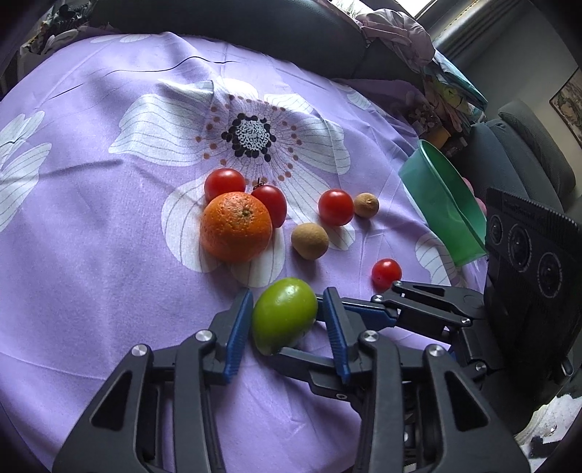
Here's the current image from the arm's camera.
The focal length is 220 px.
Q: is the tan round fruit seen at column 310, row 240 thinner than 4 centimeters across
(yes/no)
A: Yes
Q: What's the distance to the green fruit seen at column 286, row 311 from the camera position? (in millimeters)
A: It's 104 millimeters away.
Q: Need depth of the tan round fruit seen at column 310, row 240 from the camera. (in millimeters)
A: 151 millimeters from the camera.
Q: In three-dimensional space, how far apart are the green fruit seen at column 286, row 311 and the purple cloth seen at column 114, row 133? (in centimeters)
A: Around 16.3 centimeters.
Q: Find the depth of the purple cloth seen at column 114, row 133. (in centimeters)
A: The camera is 10.6 centimeters from the purple cloth seen at column 114, row 133.
